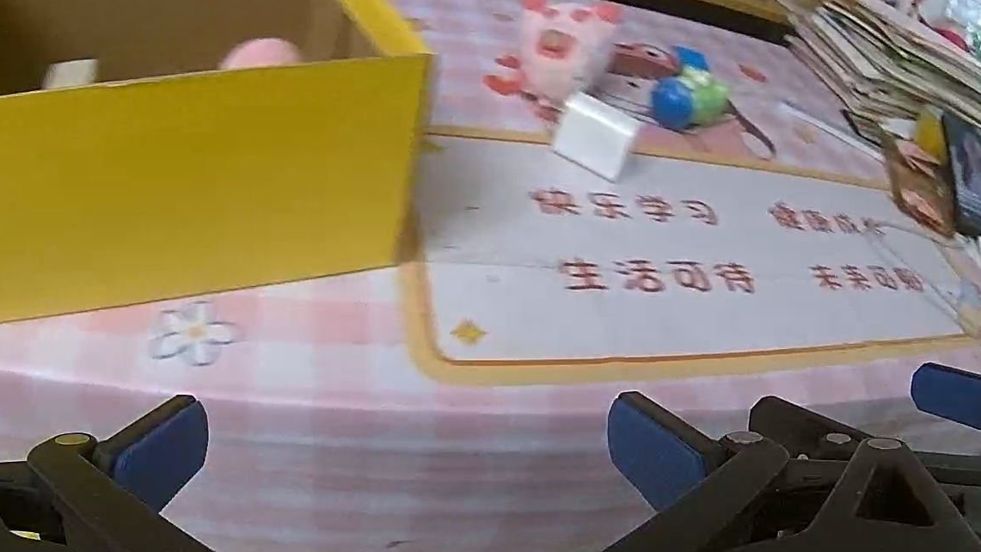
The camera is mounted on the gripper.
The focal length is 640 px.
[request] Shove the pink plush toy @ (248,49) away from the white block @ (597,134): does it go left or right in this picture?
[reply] left
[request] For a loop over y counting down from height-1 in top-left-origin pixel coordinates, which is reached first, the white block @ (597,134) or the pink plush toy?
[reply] the white block
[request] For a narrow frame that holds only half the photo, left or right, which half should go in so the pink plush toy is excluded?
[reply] right
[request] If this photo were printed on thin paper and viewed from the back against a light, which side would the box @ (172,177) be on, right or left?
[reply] right
